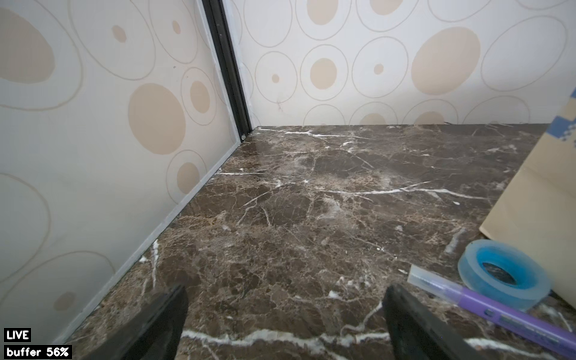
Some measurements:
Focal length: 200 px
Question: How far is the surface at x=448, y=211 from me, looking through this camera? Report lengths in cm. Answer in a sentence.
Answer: I'd say 23.1 centimetres.

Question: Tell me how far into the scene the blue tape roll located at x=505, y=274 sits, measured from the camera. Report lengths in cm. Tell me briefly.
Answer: Maybe 17.3 centimetres.

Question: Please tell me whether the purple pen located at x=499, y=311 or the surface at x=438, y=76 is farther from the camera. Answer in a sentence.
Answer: The surface at x=438, y=76 is the farther one.

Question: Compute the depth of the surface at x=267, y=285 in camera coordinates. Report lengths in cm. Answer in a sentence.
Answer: The depth is 19.4 centimetres.

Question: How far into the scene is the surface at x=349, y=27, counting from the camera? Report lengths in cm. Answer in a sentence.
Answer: I'd say 38.2 centimetres.

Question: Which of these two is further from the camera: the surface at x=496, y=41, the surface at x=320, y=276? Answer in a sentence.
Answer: The surface at x=496, y=41 is more distant.

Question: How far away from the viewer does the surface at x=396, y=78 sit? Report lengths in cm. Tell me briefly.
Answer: Maybe 40.8 centimetres.

